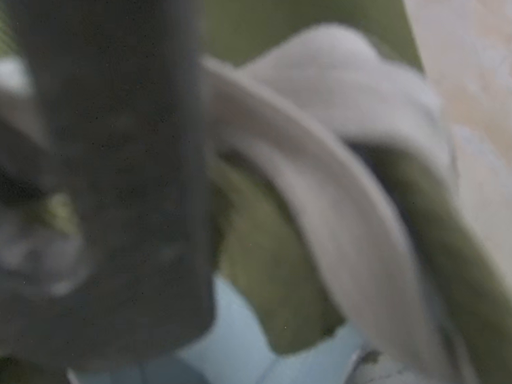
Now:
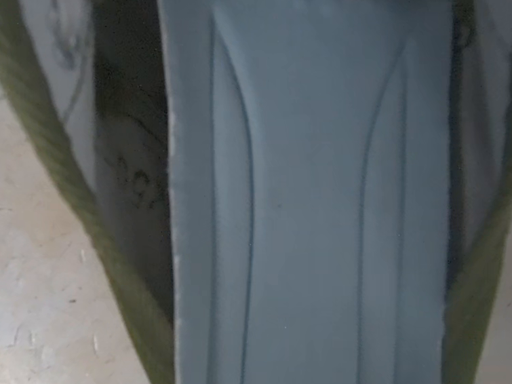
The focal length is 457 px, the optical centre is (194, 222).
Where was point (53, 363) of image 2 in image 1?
out of view
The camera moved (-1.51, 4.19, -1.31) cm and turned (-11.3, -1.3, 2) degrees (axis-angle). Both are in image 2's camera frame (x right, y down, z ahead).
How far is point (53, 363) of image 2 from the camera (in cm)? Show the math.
In image 1: out of view, so can't triangulate
Depth: about 15.1 cm
